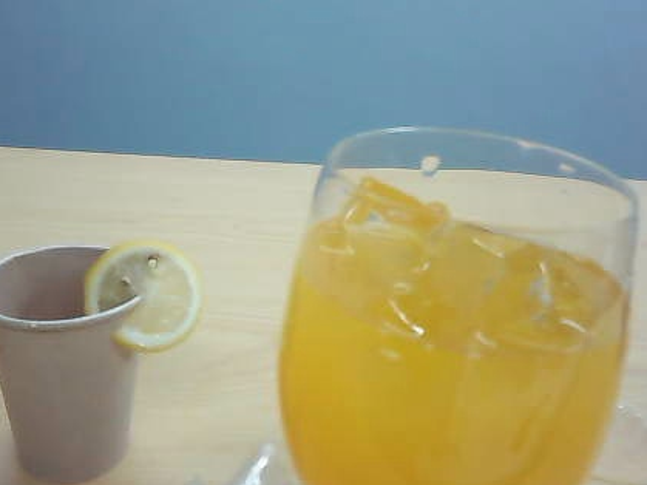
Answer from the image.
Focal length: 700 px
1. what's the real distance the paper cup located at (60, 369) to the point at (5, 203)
38.3 cm.
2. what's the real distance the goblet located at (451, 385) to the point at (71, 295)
25.3 cm.
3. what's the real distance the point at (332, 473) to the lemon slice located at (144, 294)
17.1 cm.
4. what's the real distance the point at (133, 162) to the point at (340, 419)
64.6 cm.
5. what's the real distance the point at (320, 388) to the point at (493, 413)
3.5 cm.
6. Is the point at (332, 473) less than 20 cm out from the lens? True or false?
True.
